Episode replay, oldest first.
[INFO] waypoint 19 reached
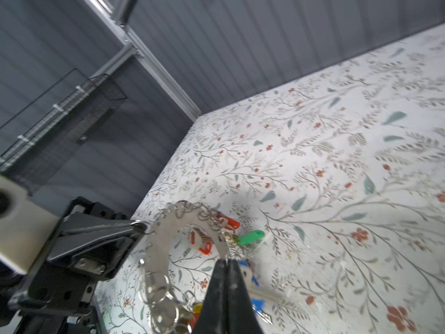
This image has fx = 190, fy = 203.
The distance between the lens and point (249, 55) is 58 cm.
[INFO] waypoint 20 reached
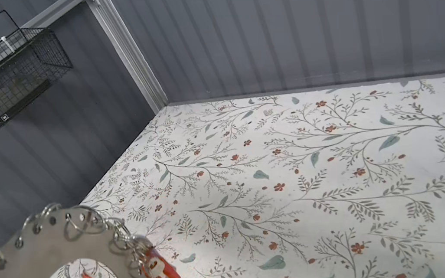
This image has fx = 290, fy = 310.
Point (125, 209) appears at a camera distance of 60 cm.
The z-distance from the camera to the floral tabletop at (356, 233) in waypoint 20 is 37 cm.
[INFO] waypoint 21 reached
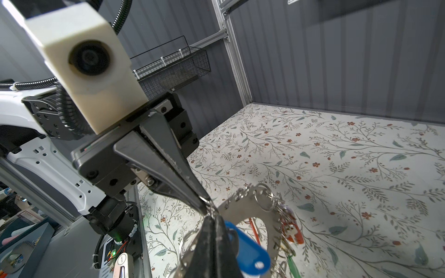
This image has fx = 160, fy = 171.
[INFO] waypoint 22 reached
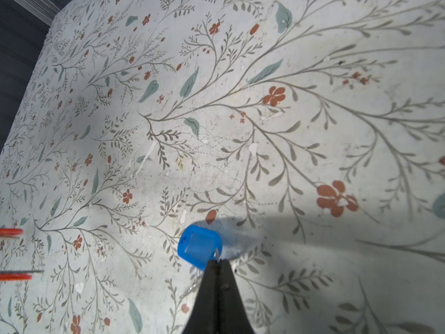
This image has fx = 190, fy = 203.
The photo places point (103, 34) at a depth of 33 cm.
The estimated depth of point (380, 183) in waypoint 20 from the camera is 41 cm.
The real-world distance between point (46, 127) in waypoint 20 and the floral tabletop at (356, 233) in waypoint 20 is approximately 72 cm.
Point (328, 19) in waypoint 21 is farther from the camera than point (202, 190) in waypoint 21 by 36 cm.
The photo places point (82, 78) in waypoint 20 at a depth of 79 cm.
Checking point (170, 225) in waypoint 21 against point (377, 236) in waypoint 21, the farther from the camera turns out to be point (170, 225) in waypoint 21.
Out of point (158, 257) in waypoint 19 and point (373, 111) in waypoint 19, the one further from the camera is point (373, 111) in waypoint 19.
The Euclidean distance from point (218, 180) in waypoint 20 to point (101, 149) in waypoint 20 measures 46 cm.
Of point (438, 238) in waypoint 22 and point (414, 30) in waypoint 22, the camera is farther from point (414, 30) in waypoint 22.
